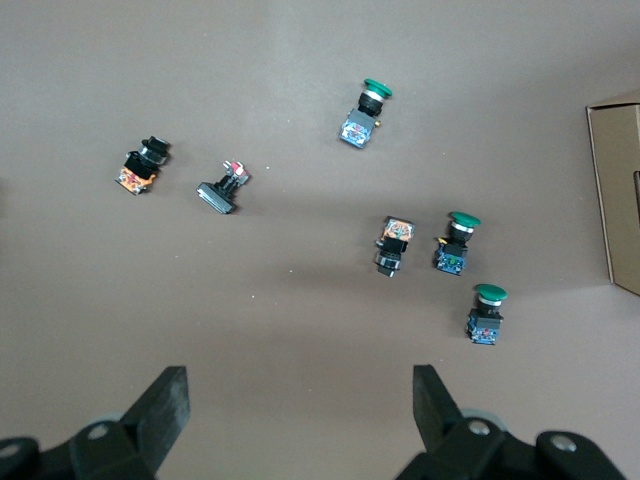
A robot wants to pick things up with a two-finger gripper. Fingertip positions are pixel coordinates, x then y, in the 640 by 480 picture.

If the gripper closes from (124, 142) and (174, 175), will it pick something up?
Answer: Yes

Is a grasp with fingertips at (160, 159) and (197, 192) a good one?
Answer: No

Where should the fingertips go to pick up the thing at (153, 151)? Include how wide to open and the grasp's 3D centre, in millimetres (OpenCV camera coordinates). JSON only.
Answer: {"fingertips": [[119, 146], [171, 185]], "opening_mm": 83, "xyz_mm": [-235, -100, 512]}

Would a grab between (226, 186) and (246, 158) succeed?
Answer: No

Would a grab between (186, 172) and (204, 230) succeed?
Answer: No

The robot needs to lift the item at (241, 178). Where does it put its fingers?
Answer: [[224, 218], [231, 154]]

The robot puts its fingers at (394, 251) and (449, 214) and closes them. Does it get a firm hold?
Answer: No

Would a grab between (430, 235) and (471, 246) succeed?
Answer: Yes

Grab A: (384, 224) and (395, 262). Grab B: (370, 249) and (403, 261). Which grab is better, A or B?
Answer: B

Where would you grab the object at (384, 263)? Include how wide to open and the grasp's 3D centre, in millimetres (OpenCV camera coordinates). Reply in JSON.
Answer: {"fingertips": [[370, 236], [409, 251]], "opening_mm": 58, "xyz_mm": [91, 4, 525]}

